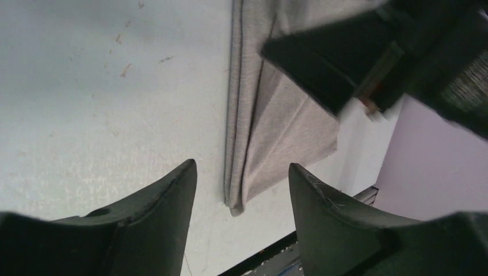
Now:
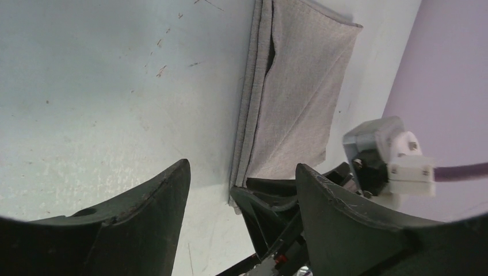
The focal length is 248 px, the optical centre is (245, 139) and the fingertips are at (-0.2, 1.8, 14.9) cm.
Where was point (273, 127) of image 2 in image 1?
[271, 121]
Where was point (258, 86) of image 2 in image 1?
[247, 78]
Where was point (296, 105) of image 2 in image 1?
[296, 95]
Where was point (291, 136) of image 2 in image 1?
[294, 128]
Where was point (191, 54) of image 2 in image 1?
[161, 48]
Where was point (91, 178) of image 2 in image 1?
[57, 191]
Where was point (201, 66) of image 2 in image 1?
[175, 61]
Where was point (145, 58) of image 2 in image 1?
[103, 57]
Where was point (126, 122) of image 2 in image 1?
[91, 129]
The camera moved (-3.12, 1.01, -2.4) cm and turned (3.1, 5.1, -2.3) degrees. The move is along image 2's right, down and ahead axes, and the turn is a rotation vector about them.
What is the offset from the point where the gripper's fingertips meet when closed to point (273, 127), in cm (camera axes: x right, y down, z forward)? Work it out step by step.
Same point in image 1: (271, 121)
Lens distortion: small
Corrected for the turn = (271, 121) rotated by (-3.1, -5.1, 2.3) degrees = (249, 135)
Disparity in x = 249 - 273 = -24 px
Pixels from centre = 249 - 245 = 4 px
Depth = (focal length · move right - pixels from centre · move ahead) / disparity = (248 · (-3.12) - 4 · (-2.4)) / (-24) = (-773.76 - (-9.6)) / (-24) = -764.16 / (-24) = 31.8 cm
Right of the camera = (x - centre x) · depth / focal length = (273 - 245) · 31.8 / 248 = 3.6 cm
Down from the camera = (y - centre y) · depth / focal length = (127 - 139) · 31.8 / 248 = -1.5 cm
From the fingertips = (right, down, depth) - fingertips = (3.6, -1.5, 31.8) - (-0.2, 1.8, 14.9) = (3.8, -3.3, 16.9) cm
If I closed now, would that point be between the fingertips? no
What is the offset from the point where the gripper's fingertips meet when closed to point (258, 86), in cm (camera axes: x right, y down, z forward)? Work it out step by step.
Same point in image 1: (247, 78)
Lens distortion: small
Corrected for the turn = (247, 78) rotated by (-3.1, -5.1, 2.3) degrees = (227, 92)
Disparity in x = 227 - 258 = -31 px
Pixels from centre = 227 - 245 = -18 px
Depth = (focal length · move right - pixels from centre · move ahead) / disparity = (248 · (-3.12) - (-18) · (-2.4)) / (-31) = (-773.76 - 43.2) / (-31) = -816.96 / (-31) = 26.4 cm
Right of the camera = (x - centre x) · depth / focal length = (258 - 245) · 26.4 / 248 = 1.4 cm
Down from the camera = (y - centre y) · depth / focal length = (86 - 139) · 26.4 / 248 = -5.6 cm
From the fingertips = (right, down, depth) - fingertips = (1.4, -5.6, 26.4) - (-0.2, 1.8, 14.9) = (1.6, -7.4, 11.5) cm
If I closed now, would that point be between the fingertips? no
